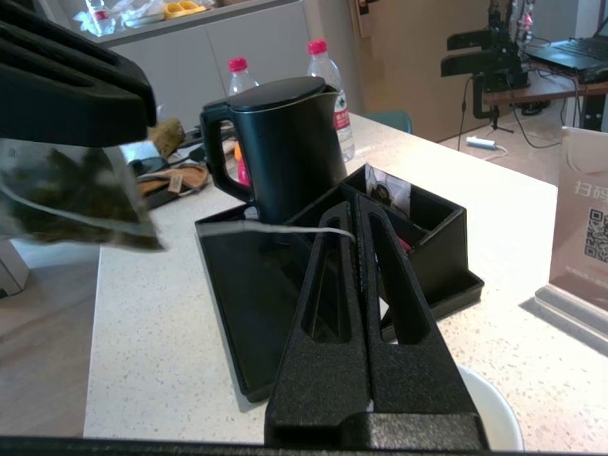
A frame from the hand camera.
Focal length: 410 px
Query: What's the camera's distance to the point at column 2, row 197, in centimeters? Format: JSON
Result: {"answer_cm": 10}
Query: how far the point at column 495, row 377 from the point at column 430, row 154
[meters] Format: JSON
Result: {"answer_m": 0.46}
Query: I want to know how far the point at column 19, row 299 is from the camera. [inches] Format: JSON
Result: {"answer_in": 93}
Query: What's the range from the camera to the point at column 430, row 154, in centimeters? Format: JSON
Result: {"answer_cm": 69}
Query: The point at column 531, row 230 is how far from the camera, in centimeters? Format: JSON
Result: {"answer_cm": 45}
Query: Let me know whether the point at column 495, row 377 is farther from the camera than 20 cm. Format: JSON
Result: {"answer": true}
